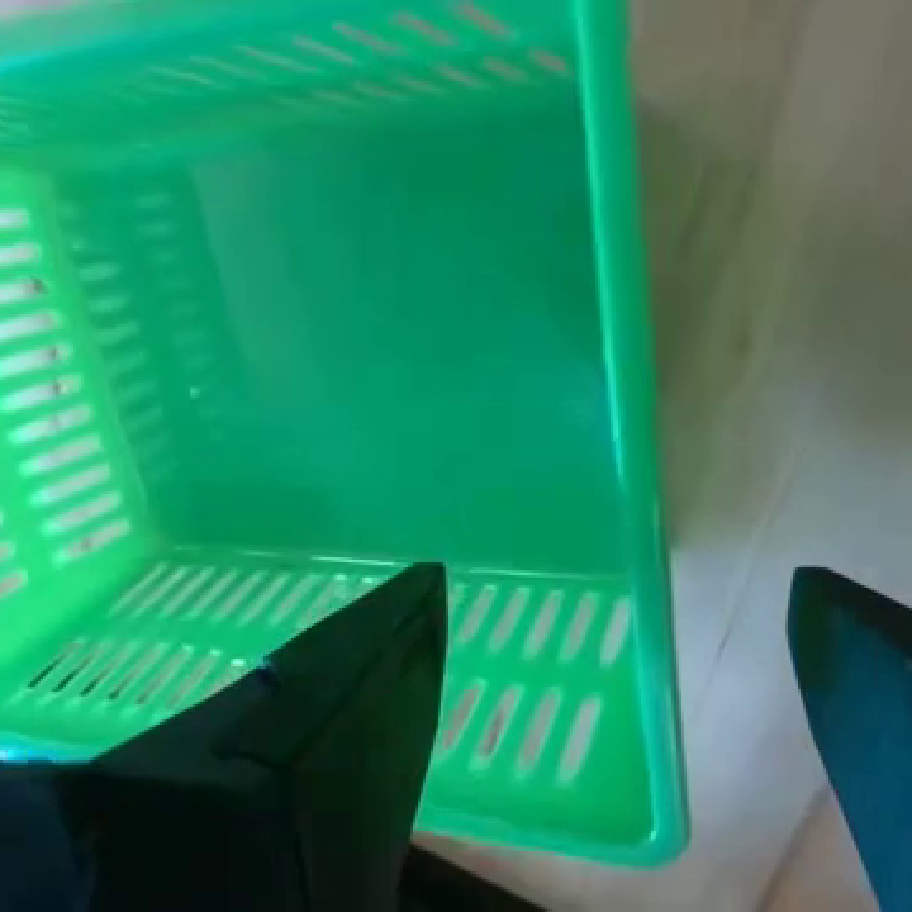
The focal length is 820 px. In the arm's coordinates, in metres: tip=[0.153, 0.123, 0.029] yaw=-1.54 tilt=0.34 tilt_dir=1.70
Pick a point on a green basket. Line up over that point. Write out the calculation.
Green basket: at (229, 381)
Where the gripper would land: (698, 483)
Gap right in the image ~ -0.099 m
Gap up in the image ~ 0.011 m
Image right, in the arm's axes = (cos(yaw), sin(yaw)) = (cos(-1.54), sin(-1.54)) = (0.031, -1.000)
Image up, in the arm's axes = (-sin(yaw), cos(yaw)) = (1.000, 0.031)
Move = gap right * image right + gap up * image up = -0.099 * (0.031, -1.000) + 0.011 * (1.000, 0.031) = (0.008, 0.099) m
New position = tip + move = (0.153, 0.123) + (0.008, 0.099) = (0.161, 0.222) m
Distance to move = sqrt(0.008**2 + 0.099**2) = 0.099 m
Lined up before moving (within 0.02 m)? 0.099 >= 0.02, so no
